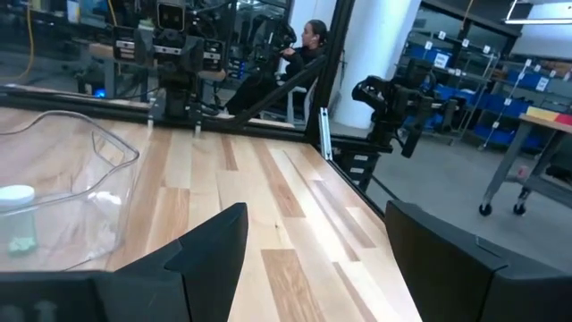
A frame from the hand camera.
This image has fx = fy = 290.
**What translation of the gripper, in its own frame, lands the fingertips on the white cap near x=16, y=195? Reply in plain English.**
Move 0.256 m to the left, 0.059 m down and 0.135 m forward.

